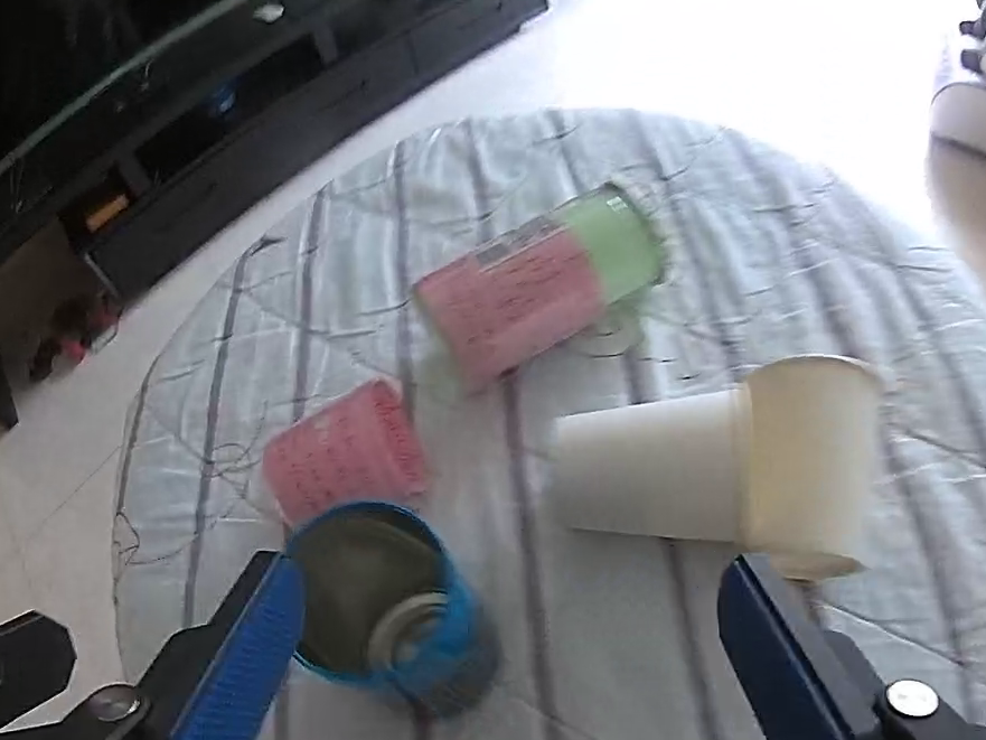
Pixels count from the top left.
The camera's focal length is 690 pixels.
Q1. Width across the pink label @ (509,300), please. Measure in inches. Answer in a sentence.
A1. The width across the pink label @ (509,300) works out to 3.3 inches.

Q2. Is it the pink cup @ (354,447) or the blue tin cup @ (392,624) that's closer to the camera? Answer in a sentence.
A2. Of the pink cup @ (354,447) and the blue tin cup @ (392,624), nearest the camera position is the blue tin cup.

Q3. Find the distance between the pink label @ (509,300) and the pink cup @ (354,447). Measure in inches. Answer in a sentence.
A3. Measured point to point, the pink label @ (509,300) and the pink cup @ (354,447) are 4.2 inches apart.

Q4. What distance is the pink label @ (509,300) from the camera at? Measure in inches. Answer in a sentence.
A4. From the viewpoint of this photo, the pink label @ (509,300) is 13.6 inches away.

